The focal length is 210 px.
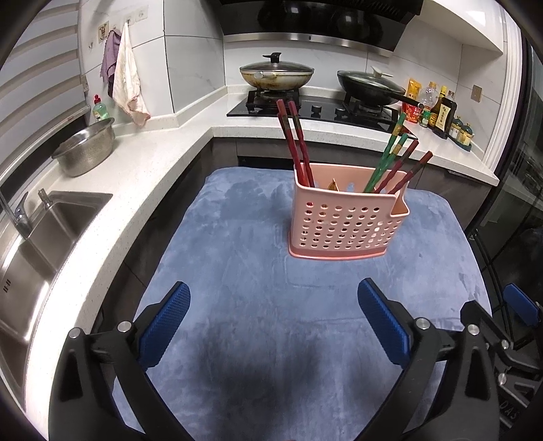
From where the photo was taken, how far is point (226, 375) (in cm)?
21.6

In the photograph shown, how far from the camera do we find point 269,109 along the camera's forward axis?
75.0 cm

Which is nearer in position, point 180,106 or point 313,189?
point 313,189

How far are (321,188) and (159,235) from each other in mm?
377

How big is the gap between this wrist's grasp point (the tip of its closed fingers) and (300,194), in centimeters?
14.9

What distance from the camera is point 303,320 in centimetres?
27.4

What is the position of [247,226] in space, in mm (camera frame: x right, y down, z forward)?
(-46, 13, 398)

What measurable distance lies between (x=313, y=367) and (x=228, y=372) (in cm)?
11.3

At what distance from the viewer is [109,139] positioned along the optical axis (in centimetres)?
50.8

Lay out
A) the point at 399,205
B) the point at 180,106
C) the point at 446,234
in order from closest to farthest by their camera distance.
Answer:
1. the point at 399,205
2. the point at 446,234
3. the point at 180,106

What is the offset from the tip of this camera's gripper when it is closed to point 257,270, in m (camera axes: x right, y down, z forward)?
(-0.024, 0.048, 0.202)

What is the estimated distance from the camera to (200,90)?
0.757 meters

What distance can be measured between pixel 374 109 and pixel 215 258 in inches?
35.11

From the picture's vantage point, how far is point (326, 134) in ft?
2.011

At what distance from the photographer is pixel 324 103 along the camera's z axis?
34.16 inches

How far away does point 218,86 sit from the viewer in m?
0.936

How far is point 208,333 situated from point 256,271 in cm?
12.7

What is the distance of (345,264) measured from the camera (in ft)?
1.113

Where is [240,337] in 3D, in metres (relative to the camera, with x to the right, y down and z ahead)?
(-0.044, 0.163, 0.257)

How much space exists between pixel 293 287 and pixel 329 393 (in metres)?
0.174

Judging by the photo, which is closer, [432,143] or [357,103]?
[432,143]

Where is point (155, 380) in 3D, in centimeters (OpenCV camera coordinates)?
(-16.7, 22.8, 19.6)

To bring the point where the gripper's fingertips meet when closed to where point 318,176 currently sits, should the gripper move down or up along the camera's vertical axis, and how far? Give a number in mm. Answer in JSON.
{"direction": "up", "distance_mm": 99}

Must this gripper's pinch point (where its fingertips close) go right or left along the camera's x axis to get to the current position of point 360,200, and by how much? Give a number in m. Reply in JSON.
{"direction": "right", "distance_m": 0.113}

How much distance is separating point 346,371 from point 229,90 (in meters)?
1.315

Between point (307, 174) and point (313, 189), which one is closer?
point (313, 189)

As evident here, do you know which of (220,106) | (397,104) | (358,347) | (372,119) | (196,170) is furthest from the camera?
(397,104)
